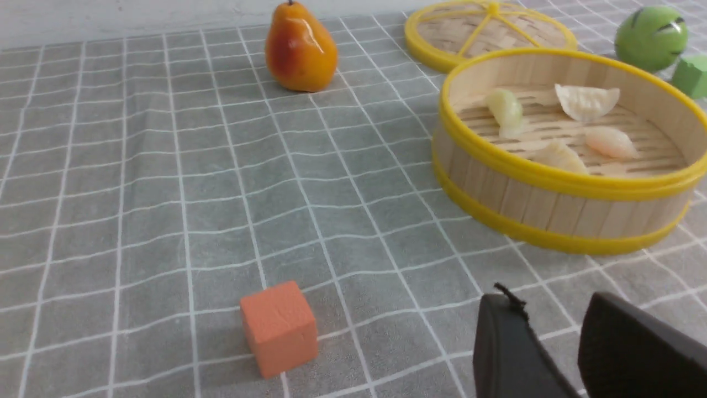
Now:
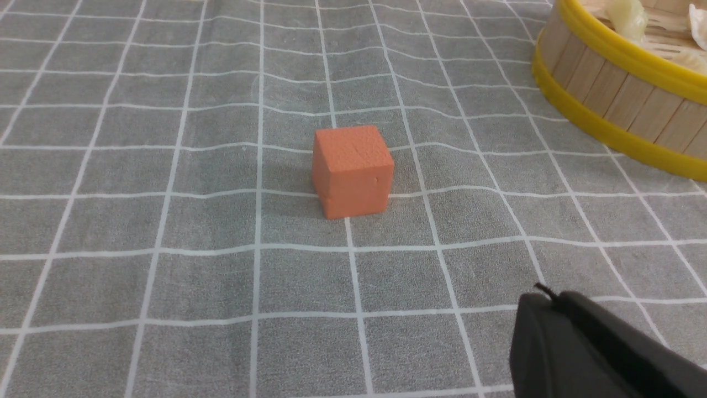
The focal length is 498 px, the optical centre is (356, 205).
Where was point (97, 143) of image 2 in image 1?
[36, 346]
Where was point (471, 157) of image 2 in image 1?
[390, 278]
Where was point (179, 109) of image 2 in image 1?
[111, 290]
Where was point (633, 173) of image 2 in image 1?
[534, 261]
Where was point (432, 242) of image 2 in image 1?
[364, 380]
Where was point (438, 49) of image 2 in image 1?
[348, 165]
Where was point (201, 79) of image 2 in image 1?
[129, 251]
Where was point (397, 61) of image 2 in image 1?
[311, 189]
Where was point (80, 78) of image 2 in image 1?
[12, 276]
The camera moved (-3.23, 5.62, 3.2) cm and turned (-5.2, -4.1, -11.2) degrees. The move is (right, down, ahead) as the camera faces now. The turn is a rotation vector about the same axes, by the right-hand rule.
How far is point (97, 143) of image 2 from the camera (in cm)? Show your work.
In image 1: (36, 346)
Lens distortion: small
Without the rotation = (36, 346) rotated by (5.2, 4.1, 11.2) degrees = (73, 236)
Shift in y = 236 - 143 = 93 px
Pixels from centre = 236 - 205 = 31 px
Depth = (focal length × move down - pixels from centre × move ahead) / shift = (498 × 5.62 - 31 × 3.2) / 93 = (2798.76 - 99.2) / 93 = 2699.56 / 93 = 29.0 cm
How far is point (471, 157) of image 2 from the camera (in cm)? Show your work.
In image 1: (390, 278)
Lens distortion: small
Without the rotation = (390, 278) rotated by (5.2, 4.1, 11.2) degrees = (415, 242)
Shift in y = 242 - 157 = 85 px
Pixels from centre = 242 - 205 = 37 px
Depth = (focal length × move down - pixels from centre × move ahead) / shift = (498 × 5.62 - 37 × 3.2) / 85 = (2798.76 - 118.4) / 85 = 2680.36 / 85 = 31.5 cm
